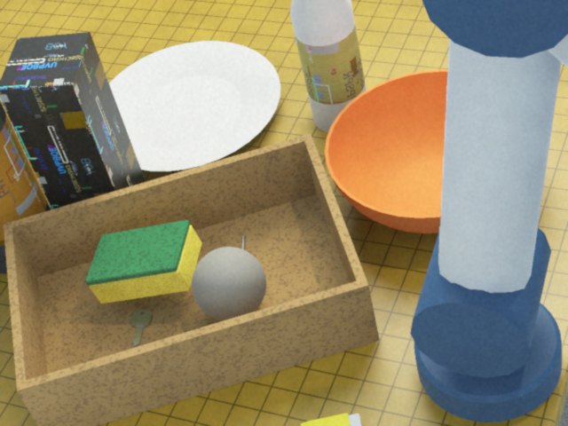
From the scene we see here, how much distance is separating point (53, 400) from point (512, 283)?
1.286ft

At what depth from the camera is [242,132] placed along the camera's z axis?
1229 millimetres

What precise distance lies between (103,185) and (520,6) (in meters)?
0.569

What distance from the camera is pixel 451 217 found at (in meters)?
0.831

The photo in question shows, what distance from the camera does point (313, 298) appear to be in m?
0.975

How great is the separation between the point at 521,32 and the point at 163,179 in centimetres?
51.3

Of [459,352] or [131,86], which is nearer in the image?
[459,352]

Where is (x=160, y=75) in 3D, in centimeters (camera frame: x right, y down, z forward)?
(-13.9, -15.4, 132.7)

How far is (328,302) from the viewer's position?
3.207 feet

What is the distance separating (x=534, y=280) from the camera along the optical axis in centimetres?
89.4

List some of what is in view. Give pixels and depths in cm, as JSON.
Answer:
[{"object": "box", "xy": [67, 118], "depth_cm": 106.4}, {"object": "ball", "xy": [228, 283], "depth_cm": 102.2}]

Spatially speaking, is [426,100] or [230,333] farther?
[426,100]

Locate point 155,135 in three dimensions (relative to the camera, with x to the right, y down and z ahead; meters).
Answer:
(-0.137, -0.083, 1.264)

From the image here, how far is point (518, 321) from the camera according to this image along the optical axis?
2.835 feet

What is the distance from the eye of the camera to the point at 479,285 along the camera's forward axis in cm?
86.2

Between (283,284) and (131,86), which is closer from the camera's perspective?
(283,284)

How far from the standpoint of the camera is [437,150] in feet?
3.835

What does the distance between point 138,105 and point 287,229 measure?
271 mm
